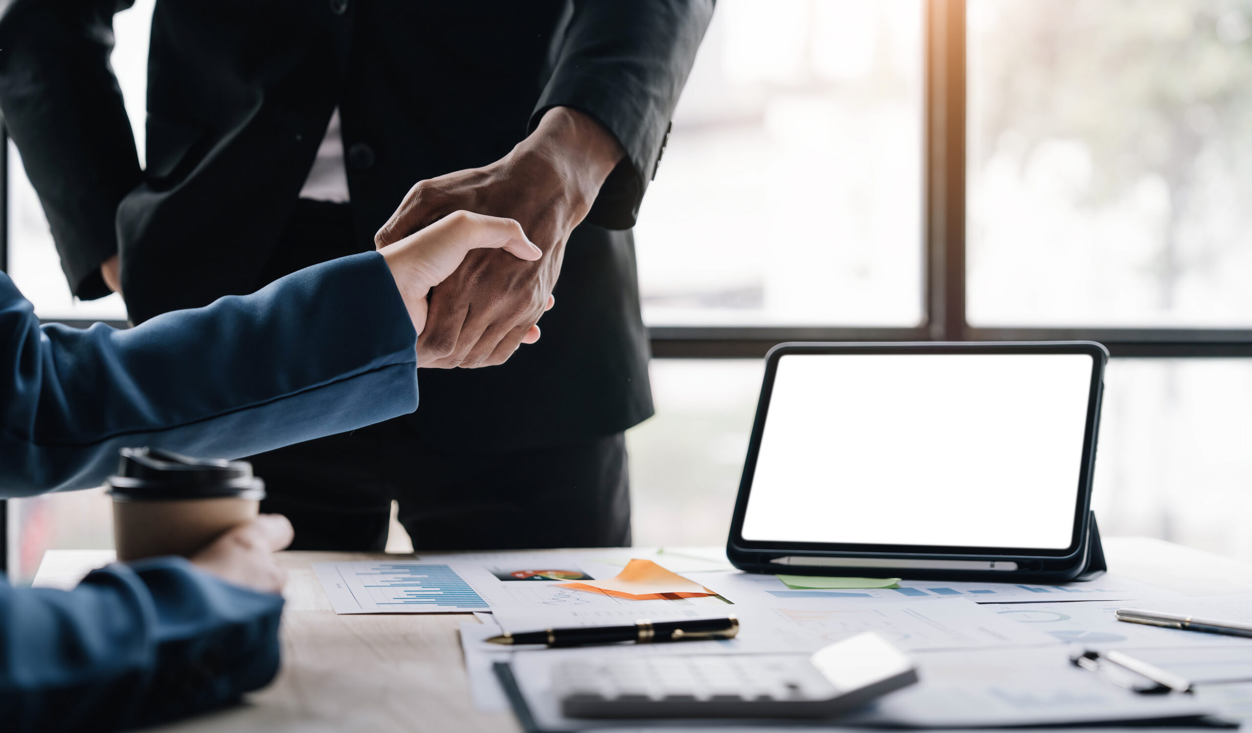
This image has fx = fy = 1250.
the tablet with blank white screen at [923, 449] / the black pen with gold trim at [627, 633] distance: 0.33 m.
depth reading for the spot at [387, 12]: 1.04 m.
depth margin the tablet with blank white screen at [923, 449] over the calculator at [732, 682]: 0.34 m.
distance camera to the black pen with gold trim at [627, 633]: 0.68 m.
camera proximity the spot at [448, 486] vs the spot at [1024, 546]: The spot at [1024, 546].
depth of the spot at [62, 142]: 1.08 m.
